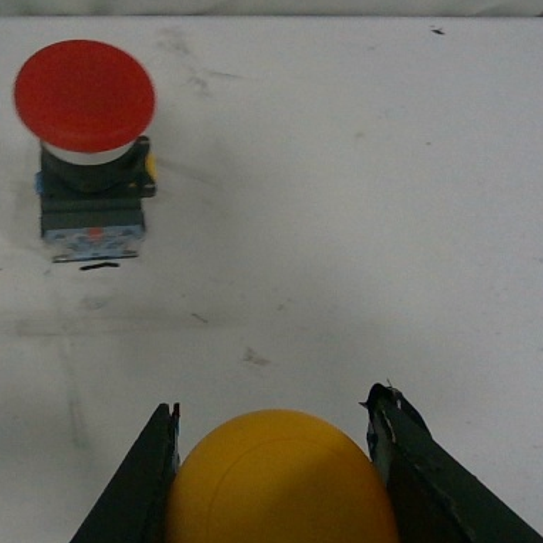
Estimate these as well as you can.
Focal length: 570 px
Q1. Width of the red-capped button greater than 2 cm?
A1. yes

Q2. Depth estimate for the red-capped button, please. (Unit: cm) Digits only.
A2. 15.4

